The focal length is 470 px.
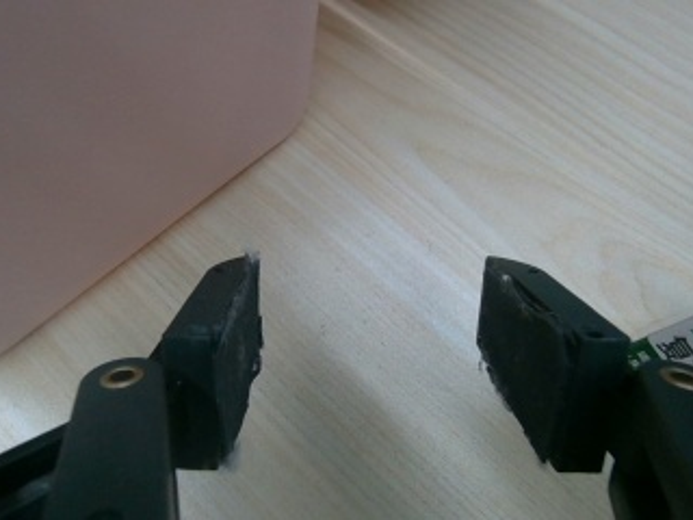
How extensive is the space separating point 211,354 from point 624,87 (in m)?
0.220

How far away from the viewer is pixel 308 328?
14.5 centimetres

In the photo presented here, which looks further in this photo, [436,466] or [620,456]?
[436,466]

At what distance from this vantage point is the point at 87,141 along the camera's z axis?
0.342ft

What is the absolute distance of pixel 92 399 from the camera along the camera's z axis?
62 mm

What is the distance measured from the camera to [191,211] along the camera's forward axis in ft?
0.517

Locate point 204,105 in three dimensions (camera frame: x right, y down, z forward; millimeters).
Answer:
(-39, -42, 127)

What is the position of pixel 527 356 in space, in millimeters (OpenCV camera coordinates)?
(31, 17, 82)

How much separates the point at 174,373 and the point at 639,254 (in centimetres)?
16.8

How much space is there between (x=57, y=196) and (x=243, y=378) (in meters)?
0.064

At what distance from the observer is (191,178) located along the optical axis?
14.3 cm

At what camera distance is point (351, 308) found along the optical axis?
0.150 metres

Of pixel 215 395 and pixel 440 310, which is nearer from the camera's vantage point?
pixel 215 395

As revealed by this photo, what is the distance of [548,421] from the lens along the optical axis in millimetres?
76

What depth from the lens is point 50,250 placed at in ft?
0.382

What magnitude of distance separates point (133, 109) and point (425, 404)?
112 millimetres

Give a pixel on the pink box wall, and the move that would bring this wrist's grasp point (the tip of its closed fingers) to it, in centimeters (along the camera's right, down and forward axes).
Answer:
(68, 141), offset (-6.5, -3.2, -1.2)

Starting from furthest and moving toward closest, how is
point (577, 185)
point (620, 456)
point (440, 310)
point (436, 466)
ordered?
point (577, 185) > point (440, 310) > point (436, 466) > point (620, 456)
